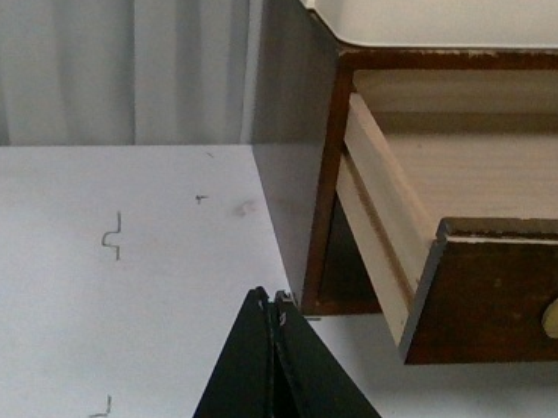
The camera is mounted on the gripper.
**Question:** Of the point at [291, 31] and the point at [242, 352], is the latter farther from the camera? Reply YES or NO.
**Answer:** NO.

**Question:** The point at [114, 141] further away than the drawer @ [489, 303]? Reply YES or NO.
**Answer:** YES.

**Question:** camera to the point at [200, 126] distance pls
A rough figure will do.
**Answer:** 68 cm.

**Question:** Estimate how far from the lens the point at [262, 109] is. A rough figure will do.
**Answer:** 62 cm.

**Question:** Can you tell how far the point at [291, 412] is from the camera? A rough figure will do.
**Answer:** 8 cm.

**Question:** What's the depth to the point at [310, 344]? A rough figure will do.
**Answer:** 9 cm.

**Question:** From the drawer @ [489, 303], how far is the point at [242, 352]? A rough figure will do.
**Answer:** 21 cm.

